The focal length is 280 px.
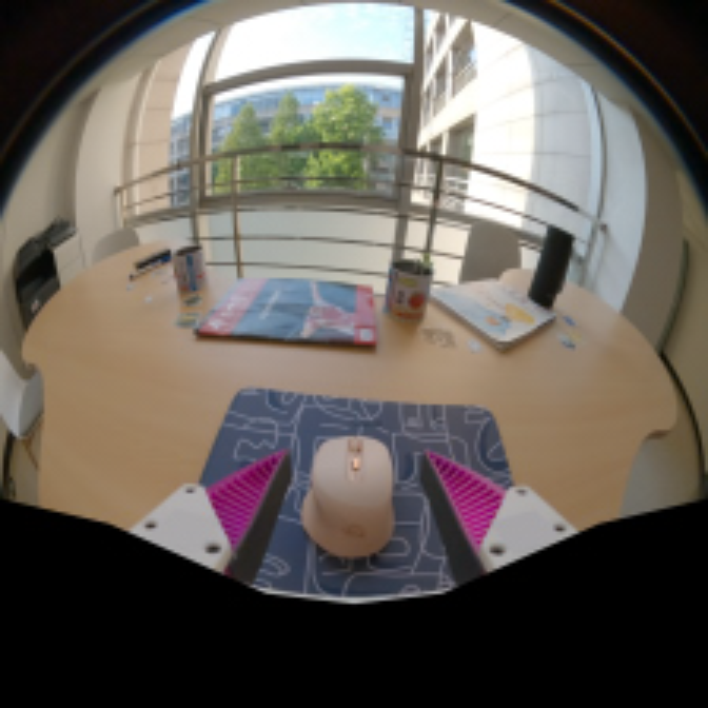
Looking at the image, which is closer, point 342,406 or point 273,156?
point 342,406

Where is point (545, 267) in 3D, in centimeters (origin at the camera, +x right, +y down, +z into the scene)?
(47.1, -21.3, 53.8)

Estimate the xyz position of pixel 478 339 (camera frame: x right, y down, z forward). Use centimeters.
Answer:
(20.7, -2.2, 43.0)

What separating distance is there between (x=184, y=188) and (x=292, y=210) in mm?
1001

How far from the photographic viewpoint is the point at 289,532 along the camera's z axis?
184 mm

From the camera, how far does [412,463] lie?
0.245m

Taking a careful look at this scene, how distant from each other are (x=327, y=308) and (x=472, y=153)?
1756 mm

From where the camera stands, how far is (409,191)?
1.514m

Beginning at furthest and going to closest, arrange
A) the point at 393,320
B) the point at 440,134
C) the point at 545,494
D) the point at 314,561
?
the point at 440,134 → the point at 393,320 → the point at 545,494 → the point at 314,561

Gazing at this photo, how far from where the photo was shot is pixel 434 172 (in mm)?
1417

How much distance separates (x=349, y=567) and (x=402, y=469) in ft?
0.348

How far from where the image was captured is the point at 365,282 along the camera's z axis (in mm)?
1901

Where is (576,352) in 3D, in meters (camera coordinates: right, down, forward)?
(0.460, -0.001, 0.432)

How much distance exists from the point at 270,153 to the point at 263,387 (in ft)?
5.879

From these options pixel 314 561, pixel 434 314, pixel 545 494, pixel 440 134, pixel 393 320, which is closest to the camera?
pixel 314 561

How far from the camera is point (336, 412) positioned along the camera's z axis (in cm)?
28.9

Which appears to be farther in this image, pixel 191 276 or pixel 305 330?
pixel 191 276

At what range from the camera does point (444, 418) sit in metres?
0.291

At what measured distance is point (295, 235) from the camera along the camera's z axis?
1744 mm

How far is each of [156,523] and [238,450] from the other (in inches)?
7.27

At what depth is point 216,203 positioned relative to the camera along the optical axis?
1.666 metres

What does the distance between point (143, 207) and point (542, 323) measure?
2.856 meters

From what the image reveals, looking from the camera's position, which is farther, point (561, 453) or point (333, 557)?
point (561, 453)
